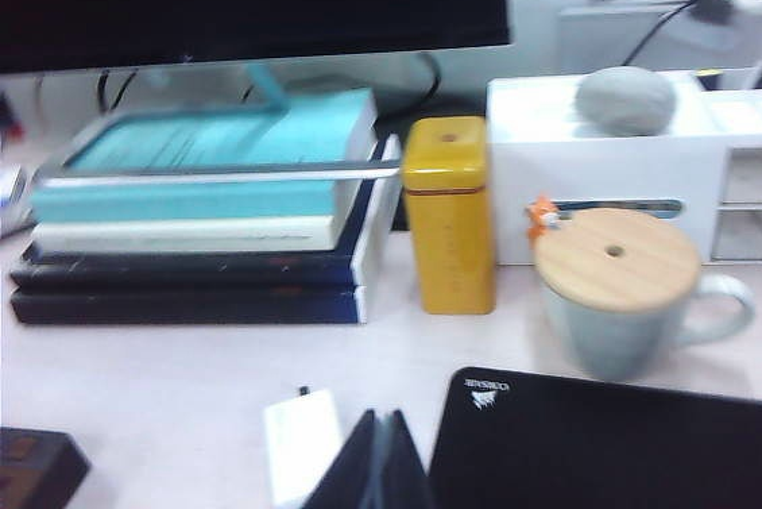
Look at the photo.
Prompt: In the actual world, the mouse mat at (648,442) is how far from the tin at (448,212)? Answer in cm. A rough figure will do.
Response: 19 cm

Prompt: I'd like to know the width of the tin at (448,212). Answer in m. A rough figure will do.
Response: 0.06 m

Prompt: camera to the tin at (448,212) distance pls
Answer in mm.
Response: 429 mm

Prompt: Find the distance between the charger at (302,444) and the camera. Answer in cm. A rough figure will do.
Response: 38 cm

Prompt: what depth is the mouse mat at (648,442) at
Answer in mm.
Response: 377 mm

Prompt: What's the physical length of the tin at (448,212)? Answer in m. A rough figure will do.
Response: 0.15 m

